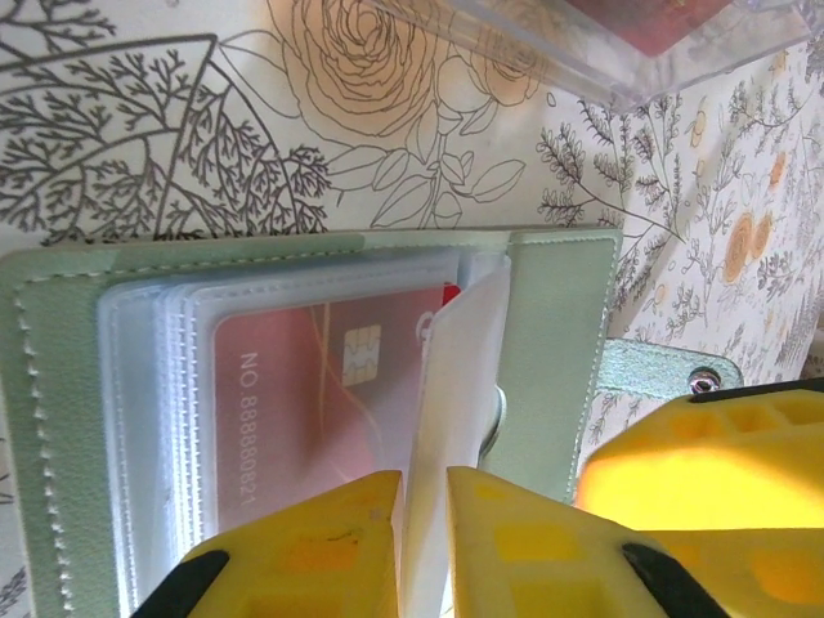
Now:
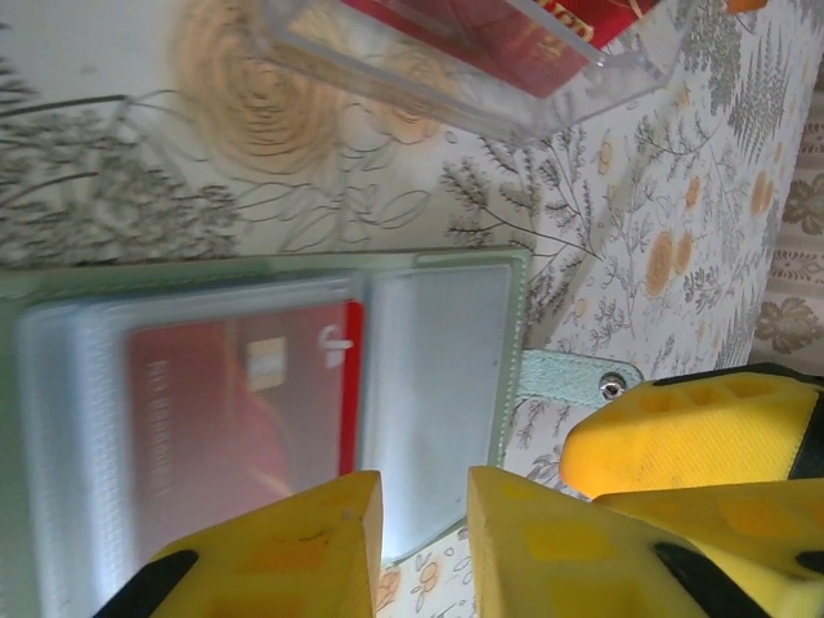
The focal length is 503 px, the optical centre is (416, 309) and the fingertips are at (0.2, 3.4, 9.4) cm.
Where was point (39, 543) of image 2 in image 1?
[117, 556]
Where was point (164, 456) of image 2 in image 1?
[251, 461]
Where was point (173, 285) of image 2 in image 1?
[262, 263]
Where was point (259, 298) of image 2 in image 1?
[354, 279]
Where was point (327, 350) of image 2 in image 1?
[423, 341]
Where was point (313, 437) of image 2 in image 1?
[402, 437]
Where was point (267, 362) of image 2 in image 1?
[362, 353]
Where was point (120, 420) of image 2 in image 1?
[205, 420]
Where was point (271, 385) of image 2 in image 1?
[364, 380]
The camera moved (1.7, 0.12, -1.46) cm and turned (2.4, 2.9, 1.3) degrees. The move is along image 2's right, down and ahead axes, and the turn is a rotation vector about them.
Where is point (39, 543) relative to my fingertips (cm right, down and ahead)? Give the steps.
Same point in image 1: (117, 556)
Lens distortion: small
Corrected for the turn = (117, 556) rotated by (-2.4, -2.9, -1.3) degrees = (80, 599)
Shift in y = 599 - 543 = 56 px
Pixels from centre = 599 - 309 = 290 px
Depth = (focal length * move down - pixels from centre * move ahead) / shift = (503 * 0.12 - 290 * (-1.46)) / 56 = (60.36 - (-423.4)) / 56 = 483.76 / 56 = 8.6 cm
Right of the camera = (x - centre x) * depth / focal length = (39 - 416) * 8.6 / 503 = -6.4 cm
Down from the camera = (y - centre y) * depth / focal length = (543 - 309) * 8.6 / 503 = 4.0 cm
Offset = (right, down, depth) - fingertips = (-6.4, 4.0, 8.6) - (0.2, 3.4, 9.4) = (-6.6, 0.6, -0.8) cm
Is that point where the fingertips would close? no
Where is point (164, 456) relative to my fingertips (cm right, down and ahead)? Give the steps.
Same point in image 1: (251, 461)
Lens distortion: small
Corrected for the turn = (251, 461) rotated by (-2.4, -2.9, -1.3) degrees = (224, 491)
Shift in x = 224 - 164 = 60 px
Pixels from centre = 224 - 416 = -192 px
Depth = (focal length * move right - pixels from centre * move ahead) / shift = (503 * 1.7 - (-192) * (-1.46)) / 60 = (855.1 - 280.32) / 60 = 574.78 / 60 = 9.6 cm
Right of the camera = (x - centre x) * depth / focal length = (164 - 416) * 9.6 / 503 = -4.8 cm
Down from the camera = (y - centre y) * depth / focal length = (456 - 309) * 9.6 / 503 = 2.8 cm
Offset = (right, down, depth) - fingertips = (-4.8, 2.8, 9.6) - (0.2, 3.4, 9.4) = (-5.0, -0.6, 0.2) cm
Is that point where the fingertips would close? no
